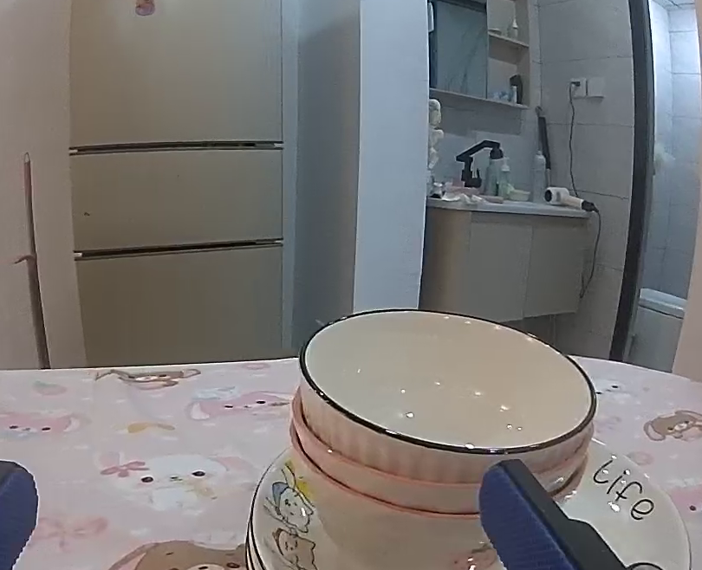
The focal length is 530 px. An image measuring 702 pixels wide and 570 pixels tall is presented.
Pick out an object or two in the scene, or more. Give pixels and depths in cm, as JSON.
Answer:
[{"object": "pink animal-print tablecloth", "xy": [105, 504], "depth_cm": 26.3}]

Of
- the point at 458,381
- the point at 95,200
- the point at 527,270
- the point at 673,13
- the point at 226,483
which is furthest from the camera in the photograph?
the point at 673,13

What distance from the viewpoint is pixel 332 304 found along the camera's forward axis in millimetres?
1683

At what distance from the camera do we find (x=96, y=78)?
104.3 cm

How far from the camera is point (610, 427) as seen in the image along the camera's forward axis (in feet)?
1.33

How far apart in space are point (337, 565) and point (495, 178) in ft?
7.06

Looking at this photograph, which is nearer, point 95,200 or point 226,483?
point 226,483

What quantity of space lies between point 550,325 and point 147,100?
6.542 ft

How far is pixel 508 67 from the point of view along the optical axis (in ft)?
7.15

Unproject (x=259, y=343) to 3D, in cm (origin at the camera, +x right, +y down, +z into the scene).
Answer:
(-23.7, 15.2, 136.8)

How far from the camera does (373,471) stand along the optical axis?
156mm

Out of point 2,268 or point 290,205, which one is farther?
point 290,205

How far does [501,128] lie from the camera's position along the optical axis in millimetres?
2232

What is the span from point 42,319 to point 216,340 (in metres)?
0.52

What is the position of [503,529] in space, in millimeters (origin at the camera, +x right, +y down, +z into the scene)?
(33, 49, 99)

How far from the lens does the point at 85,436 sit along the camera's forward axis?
1.098 feet

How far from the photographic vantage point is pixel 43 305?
131.7 cm

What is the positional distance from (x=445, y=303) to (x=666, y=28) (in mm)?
2703
